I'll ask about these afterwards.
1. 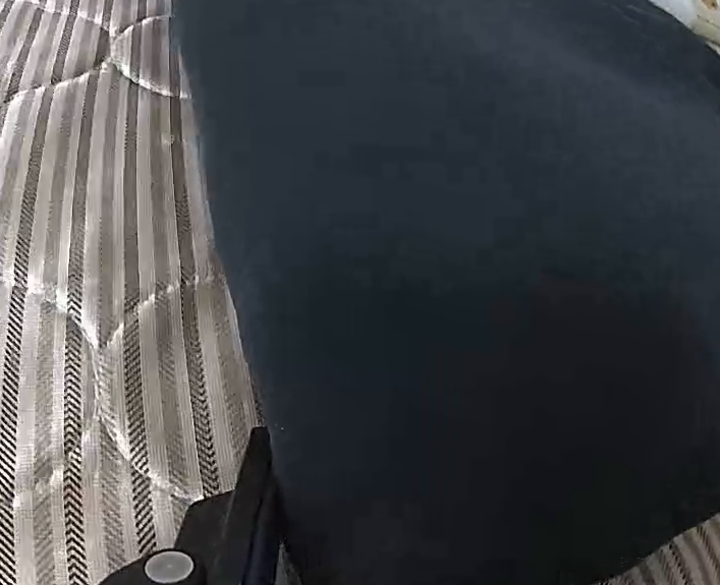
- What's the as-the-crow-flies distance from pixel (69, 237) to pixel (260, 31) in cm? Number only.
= 8.0
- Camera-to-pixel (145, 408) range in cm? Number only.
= 14.5
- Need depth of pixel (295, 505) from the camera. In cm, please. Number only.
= 9.4
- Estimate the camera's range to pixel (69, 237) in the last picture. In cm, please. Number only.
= 17.0
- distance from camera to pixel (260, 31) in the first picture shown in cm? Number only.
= 15.2
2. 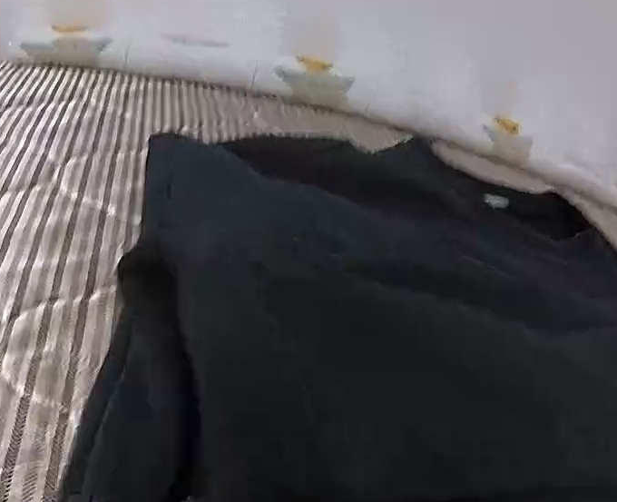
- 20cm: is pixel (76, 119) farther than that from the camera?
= yes
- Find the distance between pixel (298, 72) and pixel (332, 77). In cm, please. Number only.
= 3.7
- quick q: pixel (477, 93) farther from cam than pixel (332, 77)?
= yes
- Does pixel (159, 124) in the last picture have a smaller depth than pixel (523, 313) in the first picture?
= no
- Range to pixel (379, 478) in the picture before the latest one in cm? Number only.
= 9.0
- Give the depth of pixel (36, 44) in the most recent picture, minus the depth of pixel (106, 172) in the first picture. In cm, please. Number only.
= 28.1
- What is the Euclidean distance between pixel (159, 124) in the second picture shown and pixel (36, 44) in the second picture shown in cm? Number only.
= 17.1
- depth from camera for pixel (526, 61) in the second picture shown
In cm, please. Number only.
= 64.4
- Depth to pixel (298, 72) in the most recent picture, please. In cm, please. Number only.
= 55.2
